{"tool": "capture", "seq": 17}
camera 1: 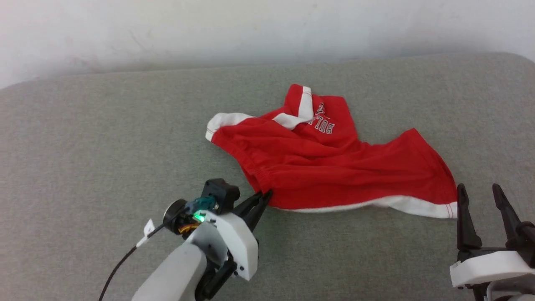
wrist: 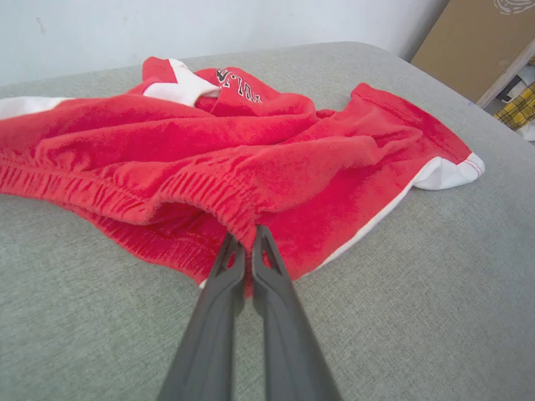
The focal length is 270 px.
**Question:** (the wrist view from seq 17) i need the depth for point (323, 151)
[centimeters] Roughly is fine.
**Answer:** ~17 centimetres

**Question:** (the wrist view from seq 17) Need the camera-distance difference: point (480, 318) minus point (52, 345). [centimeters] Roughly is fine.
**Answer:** ~8 centimetres

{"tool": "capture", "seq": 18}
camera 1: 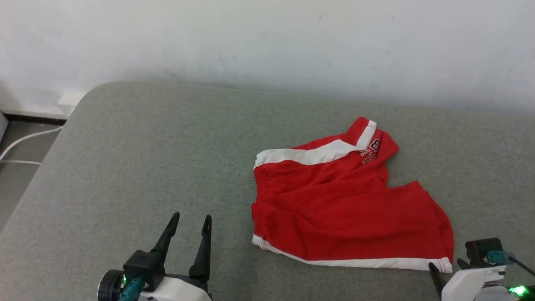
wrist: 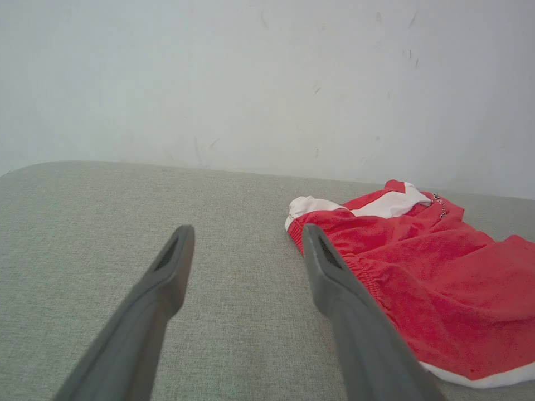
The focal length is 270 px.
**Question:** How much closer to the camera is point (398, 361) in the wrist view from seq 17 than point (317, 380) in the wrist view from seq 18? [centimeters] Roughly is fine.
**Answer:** 3 centimetres

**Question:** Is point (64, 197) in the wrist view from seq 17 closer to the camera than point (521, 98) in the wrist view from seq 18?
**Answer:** Yes

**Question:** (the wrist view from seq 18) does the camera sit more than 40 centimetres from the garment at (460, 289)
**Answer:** No

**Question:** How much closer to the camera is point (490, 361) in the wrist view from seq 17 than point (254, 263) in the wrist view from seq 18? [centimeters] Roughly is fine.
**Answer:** 9 centimetres

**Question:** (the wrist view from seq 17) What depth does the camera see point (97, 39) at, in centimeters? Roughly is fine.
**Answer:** ~38 centimetres

